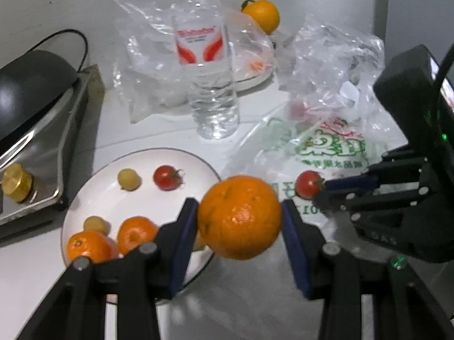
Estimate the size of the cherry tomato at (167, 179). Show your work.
Actual size: about 2.8 cm
Endpoints: (162, 165), (171, 190)
Size in the image = sqrt((171 - 162)^2 + (190 - 165)^2) = 27 px
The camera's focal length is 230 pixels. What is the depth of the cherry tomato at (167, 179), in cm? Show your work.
Distance from the camera = focal length * actual size / size in the image = 230 * 2.8 / 27 = 23.9 cm
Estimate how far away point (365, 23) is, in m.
0.707
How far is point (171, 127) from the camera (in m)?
0.348
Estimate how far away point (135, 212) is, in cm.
22.1
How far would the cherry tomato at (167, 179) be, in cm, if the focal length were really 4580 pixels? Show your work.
Distance from the camera = focal length * actual size / size in the image = 4580 * 2.8 / 27 = 475.0 cm
